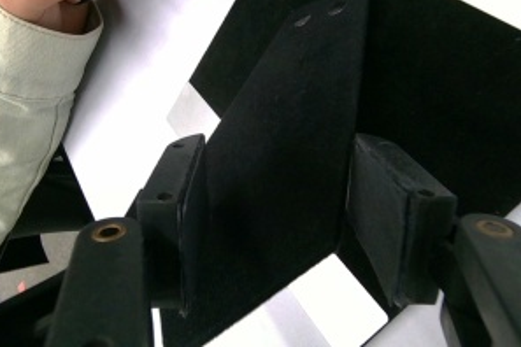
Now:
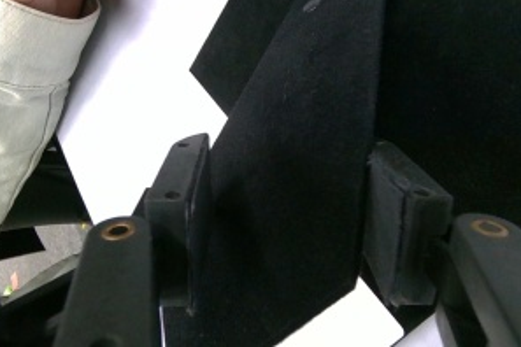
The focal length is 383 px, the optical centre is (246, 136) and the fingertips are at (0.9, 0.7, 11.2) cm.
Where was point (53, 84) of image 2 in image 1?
[59, 97]
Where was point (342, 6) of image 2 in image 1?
[330, 21]
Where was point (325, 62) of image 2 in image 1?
[313, 67]
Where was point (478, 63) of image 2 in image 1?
[448, 74]
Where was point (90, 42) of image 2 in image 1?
[93, 57]
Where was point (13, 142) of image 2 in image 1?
[21, 152]
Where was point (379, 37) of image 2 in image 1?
[362, 46]
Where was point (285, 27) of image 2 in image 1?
[277, 39]
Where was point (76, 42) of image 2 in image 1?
[80, 57]
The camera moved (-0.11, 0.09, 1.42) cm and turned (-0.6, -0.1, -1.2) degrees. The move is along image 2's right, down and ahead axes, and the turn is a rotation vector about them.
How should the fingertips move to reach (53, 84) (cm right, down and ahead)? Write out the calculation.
Same point in image 1: (59, 97)
Lens distortion: small
Without the rotation = (59, 97) rotated by (0.6, 0.1, 1.2) degrees = (61, 89)
Parallax in x = 61 - 53 = 8 px, too small to triangulate
Estimated depth ≈ 27.2 cm
Right of the camera = (x - centre x) · depth / focal length = (53 - 246) · 27.2 / 383 = -13.7 cm
Down from the camera = (y - centre y) · depth / focal length = (84 - 136) · 27.2 / 383 = -3.7 cm
From the fingertips = (right, down, depth) - fingertips = (-13.7, -3.7, 27.2) - (0.9, 0.7, 11.2) = (-14.6, -4.4, 16.0) cm
Between the fingers? no
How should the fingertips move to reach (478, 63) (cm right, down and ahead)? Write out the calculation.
Same point in image 1: (448, 74)
Lens distortion: small
Without the rotation = (448, 74) rotated by (0.6, 0.1, 1.2) degrees = (450, 74)
Parallax in x = 450 - 478 = -28 px
Pixels from centre = 450 - 246 = 204 px
Depth = (focal length · move right - pixels from centre · move ahead) / parallax = (383 · (-0.11) - 204 · 1.42) / (-28) = (-42.13 - 289.68) / (-28) = -331.81 / (-28) = 11.9 cm
Right of the camera = (x - centre x) · depth / focal length = (478 - 246) · 11.9 / 383 = 7.2 cm
Down from the camera = (y - centre y) · depth / focal length = (63 - 136) · 11.9 / 383 = -2.3 cm
From the fingertips = (right, down, depth) - fingertips = (7.2, -2.3, 11.9) - (0.9, 0.7, 11.2) = (6.3, -3.0, 0.7) cm
Between the fingers? no
